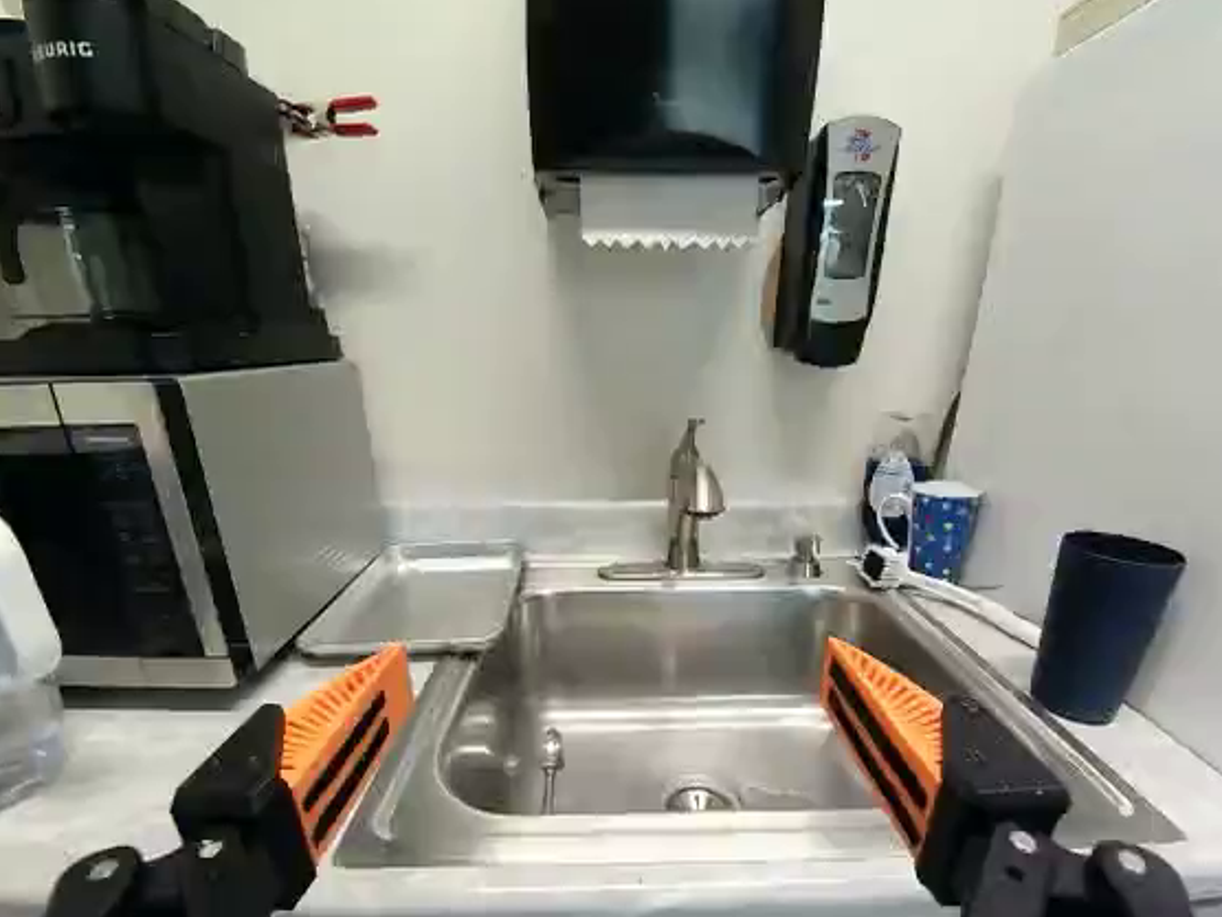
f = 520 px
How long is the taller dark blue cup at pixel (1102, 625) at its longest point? 18.2 centimetres.
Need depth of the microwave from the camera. 55.8 centimetres.
